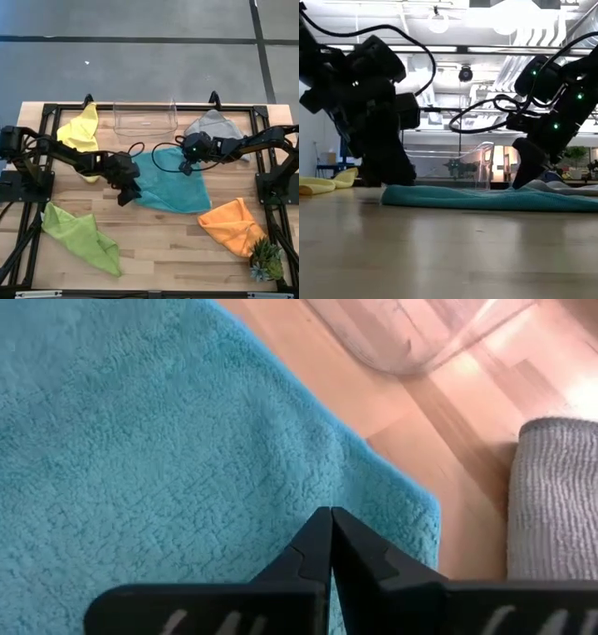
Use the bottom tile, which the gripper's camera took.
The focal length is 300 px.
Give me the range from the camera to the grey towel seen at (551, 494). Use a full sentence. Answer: Relative to the camera, the grey towel seen at (551, 494) sits at a depth of 115 mm.
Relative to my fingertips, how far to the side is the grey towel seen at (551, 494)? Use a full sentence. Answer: In the left-right direction, the grey towel seen at (551, 494) is displaced from the claw by 85 mm right.
